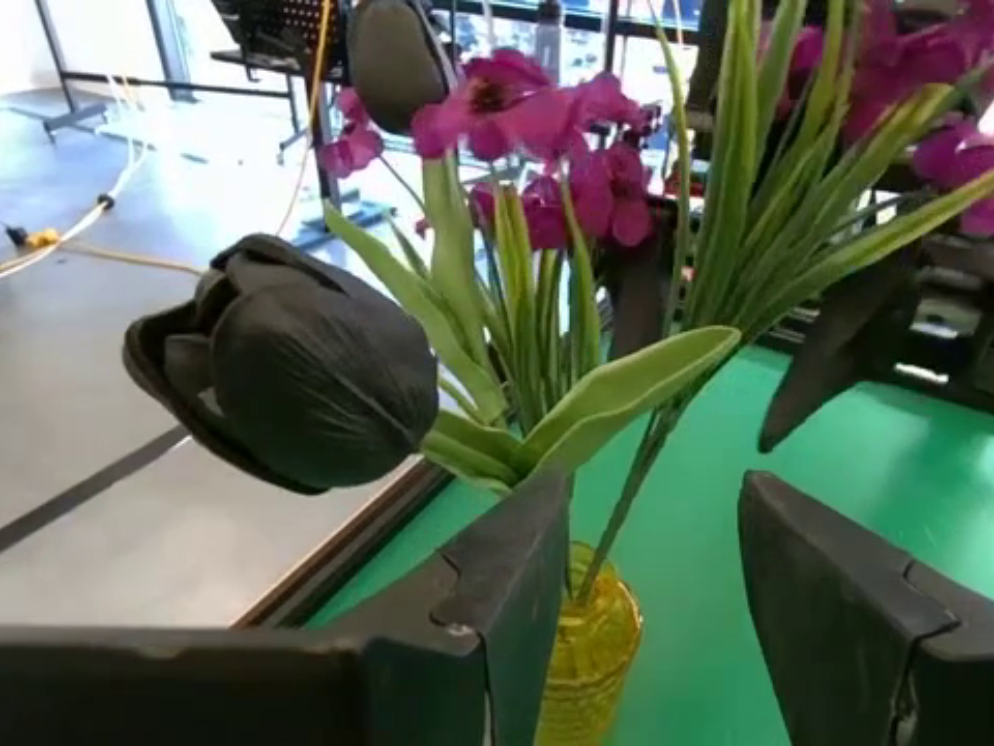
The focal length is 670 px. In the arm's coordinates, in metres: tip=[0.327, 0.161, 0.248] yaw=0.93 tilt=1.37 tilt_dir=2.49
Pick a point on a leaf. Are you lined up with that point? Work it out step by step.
Leaf: at (634, 382)
Where the gripper would land if it went straight down: below the picture
Offset right in the picture ~ -0.001 m
Offset up in the picture ~ 0.048 m
Picture right, in the arm's axes = (cos(yaw), sin(yaw)) = (cos(0.93), sin(0.93)) = (0.598, 0.802)
Picture up, in the arm's axes = (-sin(yaw), cos(yaw)) = (-0.802, 0.598)
Move = offset right * picture right + offset up * picture up = -0.001 * (0.598, 0.802) + 0.048 * (-0.802, 0.598) = (-0.039, 0.028) m
Goal = tip + move = (0.327, 0.161) + (-0.039, 0.028) = (0.288, 0.189) m
Length of the move = sqrt((-0.039)**2 + 0.028**2) = 0.048 m
Lined up (within 0.02 m)? 0.048 >= 0.02, so no
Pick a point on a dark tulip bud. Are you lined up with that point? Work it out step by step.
Dark tulip bud: at (288, 365)
Where the gripper would land if it went straight down: below the picture
Offset right in the picture ~ -0.057 m
Offset up in the picture ~ 0.001 m
Picture right, in the arm's axes = (cos(yaw), sin(yaw)) = (cos(0.93), sin(0.93)) = (0.598, 0.802)
Picture up, in the arm's axes = (-sin(yaw), cos(yaw)) = (-0.802, 0.598)
Move = offset right * picture right + offset up * picture up = -0.057 * (0.598, 0.802) + 0.001 * (-0.802, 0.598) = (-0.035, -0.045) m
Goal = tip + move = (0.327, 0.161) + (-0.035, -0.045) = (0.292, 0.116) m
Length of the move = sqrt((-0.035)**2 + (-0.045)**2) = 0.057 m
Lined up (within 0.02 m)? 0.057 >= 0.02, so no
